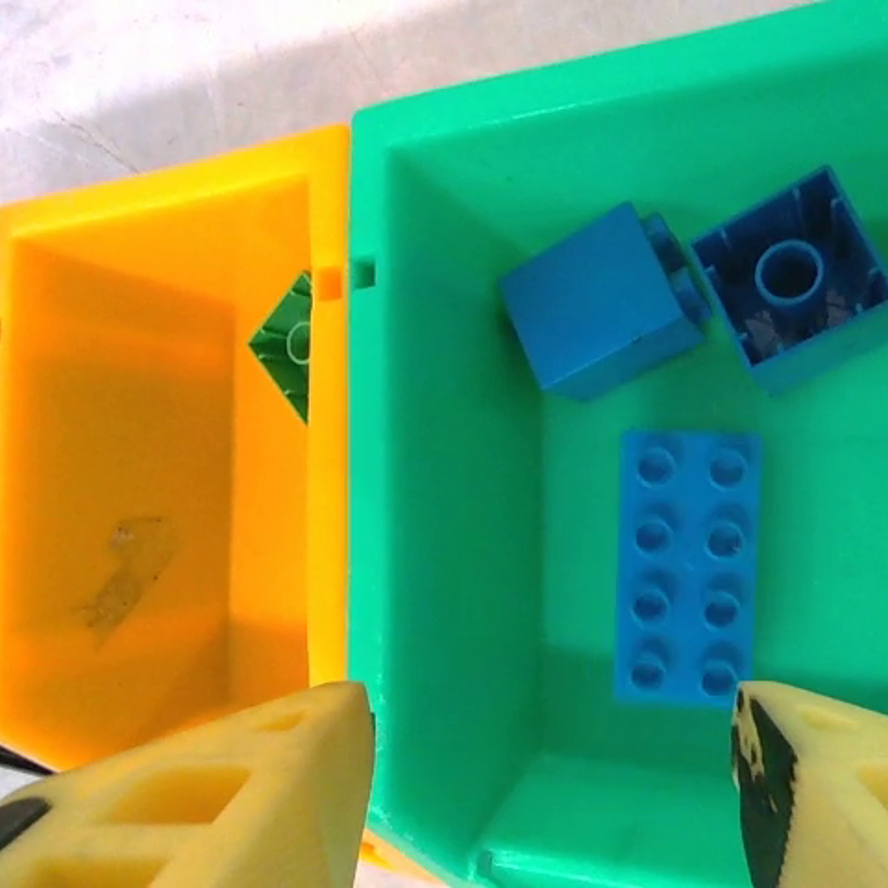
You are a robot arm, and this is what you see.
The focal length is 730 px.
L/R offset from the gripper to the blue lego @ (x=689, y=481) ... right: 1.3 inches
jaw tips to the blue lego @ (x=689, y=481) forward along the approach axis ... 3.3 inches
